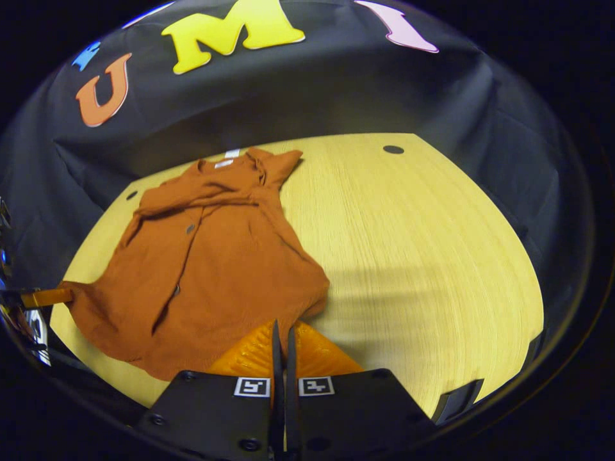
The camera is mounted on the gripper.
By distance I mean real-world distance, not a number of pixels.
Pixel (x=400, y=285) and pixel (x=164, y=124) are 0.707 m apart.
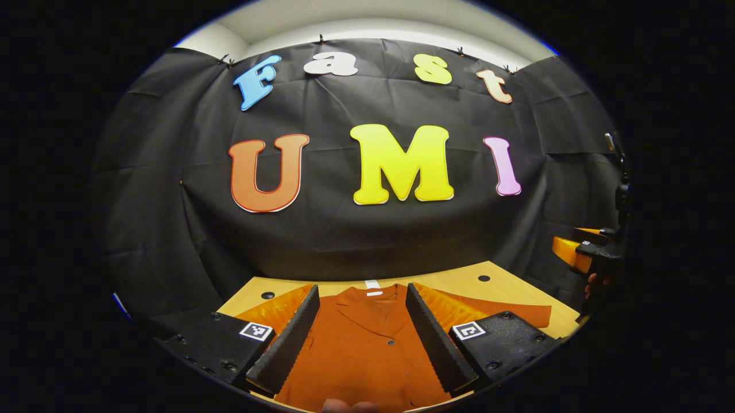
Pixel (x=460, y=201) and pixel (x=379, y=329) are 0.534 m apart.
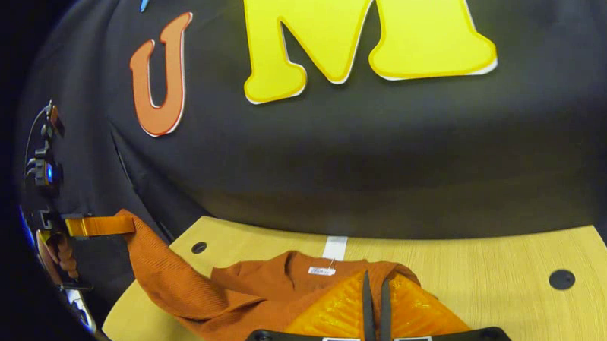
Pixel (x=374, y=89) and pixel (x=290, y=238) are 0.433 m apart.
